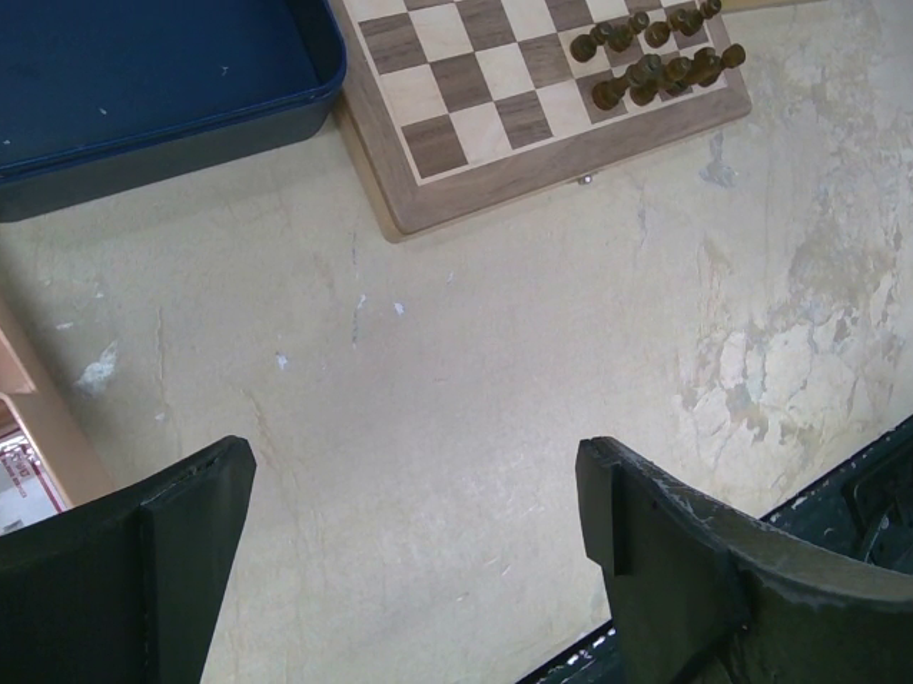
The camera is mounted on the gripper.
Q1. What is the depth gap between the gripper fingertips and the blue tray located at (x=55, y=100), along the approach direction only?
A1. Approximately 20.1 centimetres.

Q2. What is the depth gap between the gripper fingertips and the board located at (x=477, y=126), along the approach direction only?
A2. Approximately 24.7 centimetres.

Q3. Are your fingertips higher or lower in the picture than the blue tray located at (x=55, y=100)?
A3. In the picture, the fingertips appear lower than the blue tray located at (x=55, y=100).

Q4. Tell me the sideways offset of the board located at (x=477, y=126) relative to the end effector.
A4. Around 2.1 centimetres to the right.

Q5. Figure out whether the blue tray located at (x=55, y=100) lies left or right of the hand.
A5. I'm going with left.

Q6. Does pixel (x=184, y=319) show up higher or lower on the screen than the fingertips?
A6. In the camera image, pixel (x=184, y=319) appears higher than the fingertips.

